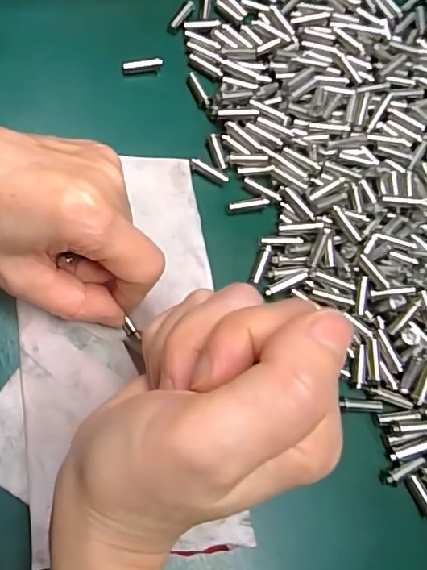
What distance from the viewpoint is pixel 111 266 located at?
0.187 m

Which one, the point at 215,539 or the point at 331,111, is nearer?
the point at 215,539

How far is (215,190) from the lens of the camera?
0.267 meters

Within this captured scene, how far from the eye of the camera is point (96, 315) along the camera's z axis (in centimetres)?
21.2

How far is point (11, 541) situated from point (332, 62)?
28.9 cm

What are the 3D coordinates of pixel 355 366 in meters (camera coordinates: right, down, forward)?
(0.063, 0.038, 0.249)

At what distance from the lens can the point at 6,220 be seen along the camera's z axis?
0.569 feet

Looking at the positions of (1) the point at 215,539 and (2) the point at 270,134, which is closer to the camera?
(1) the point at 215,539

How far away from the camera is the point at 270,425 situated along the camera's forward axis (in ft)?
0.393

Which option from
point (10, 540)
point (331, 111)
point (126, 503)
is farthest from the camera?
point (331, 111)

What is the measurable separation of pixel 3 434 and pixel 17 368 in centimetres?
2.8

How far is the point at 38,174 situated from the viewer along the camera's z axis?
174 millimetres

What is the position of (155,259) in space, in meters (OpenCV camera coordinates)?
(-0.024, -0.010, 0.194)

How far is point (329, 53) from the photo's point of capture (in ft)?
0.977

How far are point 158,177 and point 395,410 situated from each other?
6.22 inches

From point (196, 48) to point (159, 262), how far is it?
14.8 cm

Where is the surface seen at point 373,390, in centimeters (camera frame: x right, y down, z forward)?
(7.1, 4.9, 24.8)

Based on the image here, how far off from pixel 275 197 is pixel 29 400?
156mm

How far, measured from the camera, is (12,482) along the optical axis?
196 mm

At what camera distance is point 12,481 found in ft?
0.645

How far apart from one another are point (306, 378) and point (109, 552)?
7.5 cm

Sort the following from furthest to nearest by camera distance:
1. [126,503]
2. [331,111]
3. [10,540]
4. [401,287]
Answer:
[331,111] > [401,287] > [10,540] > [126,503]
